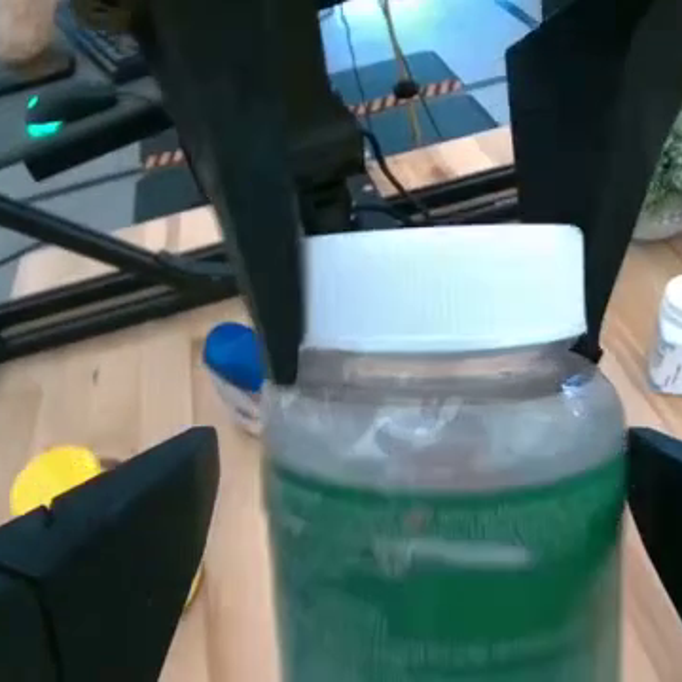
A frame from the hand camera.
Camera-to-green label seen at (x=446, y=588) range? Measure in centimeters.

Looks like 8.7 centimeters.

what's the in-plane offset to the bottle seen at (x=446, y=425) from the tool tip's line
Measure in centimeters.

Go 0.0 centimeters to the right and 1.5 centimeters up.

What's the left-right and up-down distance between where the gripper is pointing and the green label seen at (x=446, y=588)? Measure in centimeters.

The move is 0.1 centimeters to the right and 0.7 centimeters down.

